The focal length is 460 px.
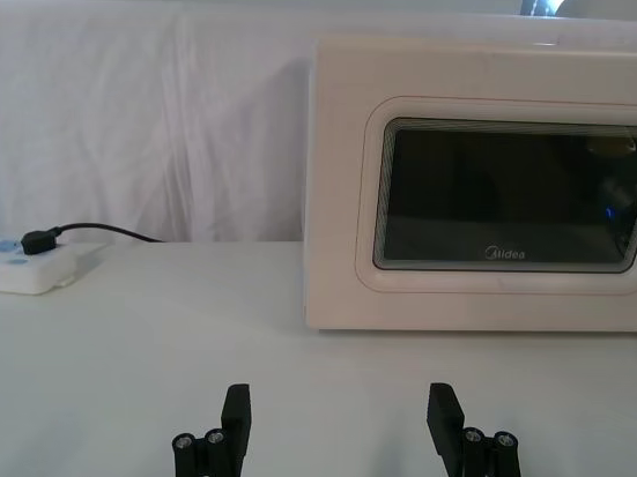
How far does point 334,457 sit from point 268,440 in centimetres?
4.4

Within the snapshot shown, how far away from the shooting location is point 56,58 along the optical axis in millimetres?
577

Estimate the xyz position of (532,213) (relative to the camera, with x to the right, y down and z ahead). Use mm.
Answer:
(176, -21, 378)

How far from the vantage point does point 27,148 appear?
610mm

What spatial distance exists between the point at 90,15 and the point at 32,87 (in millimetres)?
120

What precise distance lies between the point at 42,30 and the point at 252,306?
0.445 m

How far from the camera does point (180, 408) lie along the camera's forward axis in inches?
12.67

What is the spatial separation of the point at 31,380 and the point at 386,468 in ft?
0.883

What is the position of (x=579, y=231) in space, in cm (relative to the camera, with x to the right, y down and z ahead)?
(22.1, -0.6, 38.7)

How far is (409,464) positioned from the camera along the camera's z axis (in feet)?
0.934

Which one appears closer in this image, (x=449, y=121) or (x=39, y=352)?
(x=449, y=121)

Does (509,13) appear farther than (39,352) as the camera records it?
Yes

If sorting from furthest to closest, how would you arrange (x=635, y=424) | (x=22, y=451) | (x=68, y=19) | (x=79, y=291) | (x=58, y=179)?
(x=58, y=179) → (x=68, y=19) → (x=79, y=291) → (x=635, y=424) → (x=22, y=451)

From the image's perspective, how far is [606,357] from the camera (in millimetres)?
402

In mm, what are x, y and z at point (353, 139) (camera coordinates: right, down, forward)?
(25, -73, 337)

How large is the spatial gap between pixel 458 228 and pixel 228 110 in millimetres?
380

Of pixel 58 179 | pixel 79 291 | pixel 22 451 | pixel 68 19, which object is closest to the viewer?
pixel 22 451

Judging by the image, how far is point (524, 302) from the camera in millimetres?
406

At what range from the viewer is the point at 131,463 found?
0.276m

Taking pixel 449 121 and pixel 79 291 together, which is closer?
pixel 449 121

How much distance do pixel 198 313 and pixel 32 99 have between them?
39.0cm

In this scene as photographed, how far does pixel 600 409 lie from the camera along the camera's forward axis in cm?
34.1

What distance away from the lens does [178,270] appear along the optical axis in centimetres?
52.9
